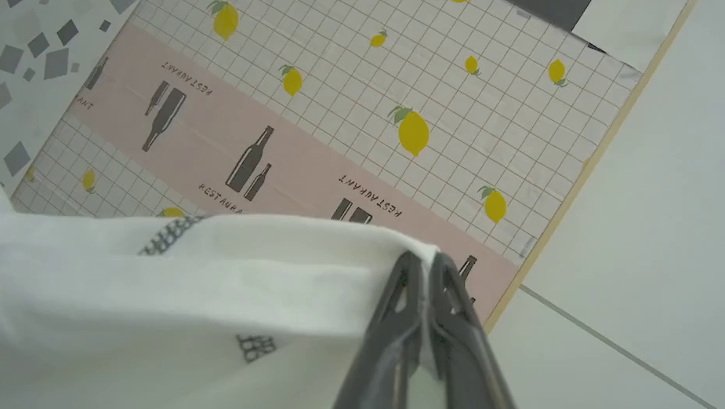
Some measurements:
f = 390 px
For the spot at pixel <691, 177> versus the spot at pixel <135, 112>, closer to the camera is the spot at pixel <691, 177>.
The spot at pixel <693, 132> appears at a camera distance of 92.6 centimetres.
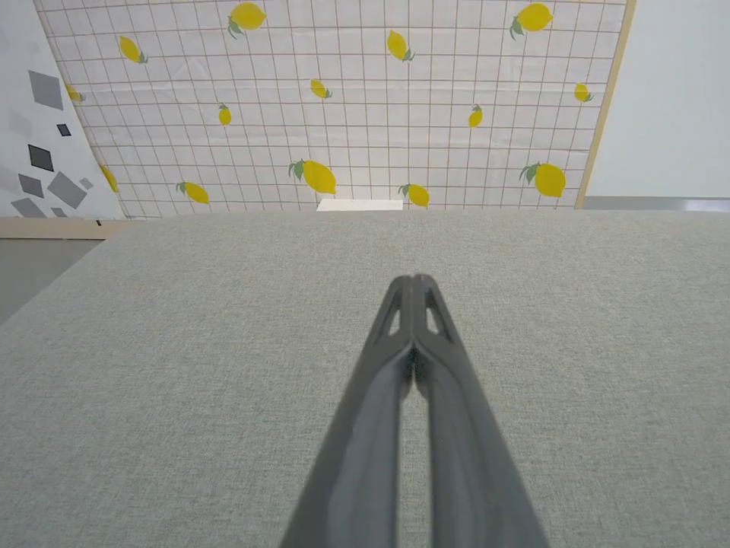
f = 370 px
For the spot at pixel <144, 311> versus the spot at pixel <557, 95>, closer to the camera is the spot at pixel <144, 311>.
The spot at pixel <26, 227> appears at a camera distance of 118.5 centimetres.
